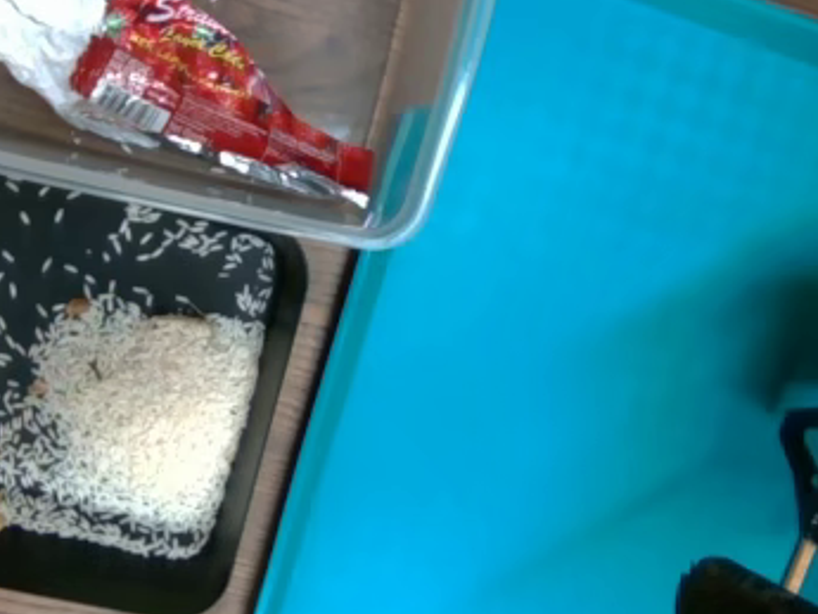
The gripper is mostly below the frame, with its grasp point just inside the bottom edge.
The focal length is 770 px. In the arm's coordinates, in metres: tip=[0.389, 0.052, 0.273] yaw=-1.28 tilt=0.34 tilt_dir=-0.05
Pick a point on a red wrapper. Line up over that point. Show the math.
Red wrapper: at (171, 79)
Spot straight below the gripper: (242, 306)
Error right in the image ≈ -0.030 m
Error up in the image ≈ 0.099 m
Image right, in the arm's axes = (cos(yaw), sin(yaw)) = (cos(-1.28), sin(-1.28)) = (0.287, -0.958)
Image up, in the arm's axes = (-sin(yaw), cos(yaw)) = (0.958, 0.287)
Move = error right * image right + error up * image up = -0.030 * (0.287, -0.958) + 0.099 * (0.958, 0.287) = (0.086, 0.057) m
Goal = tip + move = (0.389, 0.052) + (0.086, 0.057) = (0.475, 0.109) m
Length of the move = sqrt(0.086^2 + 0.057^2) = 0.103 m
Lined up before the move (within 0.02 m)? 0.103 >= 0.02, so no
